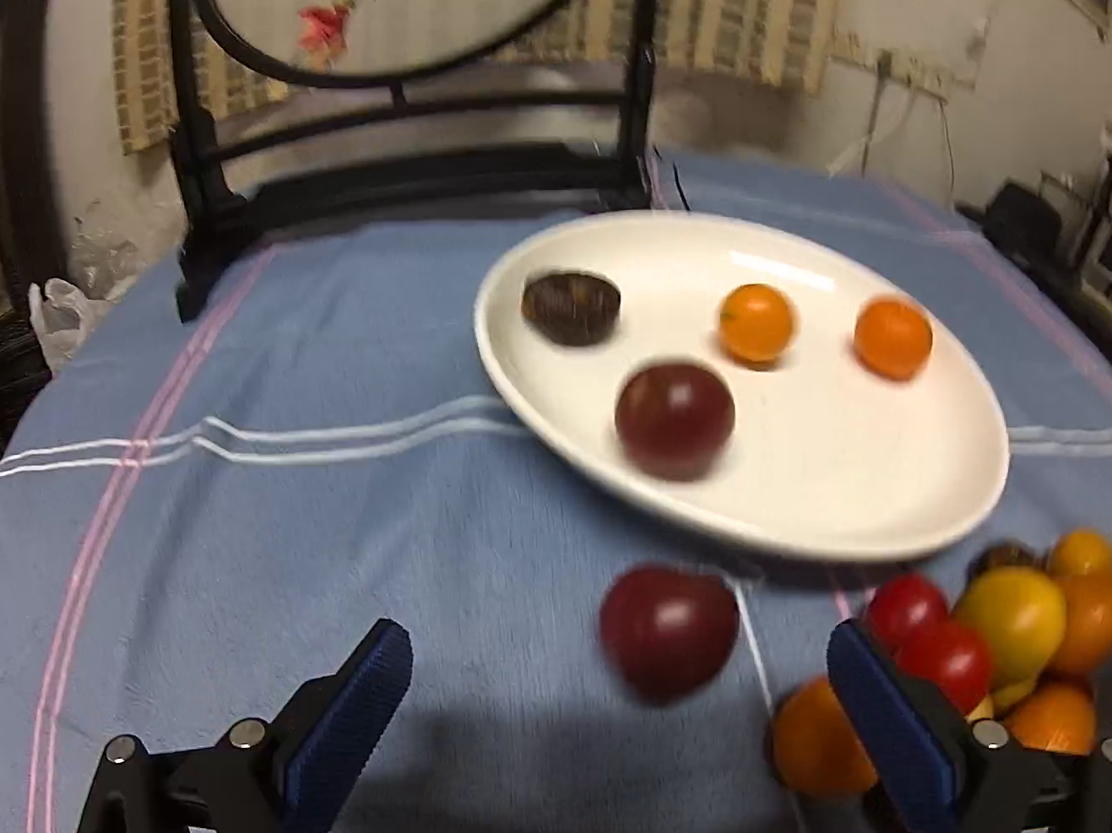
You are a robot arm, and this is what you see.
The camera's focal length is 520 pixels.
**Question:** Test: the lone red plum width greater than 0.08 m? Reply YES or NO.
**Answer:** NO.

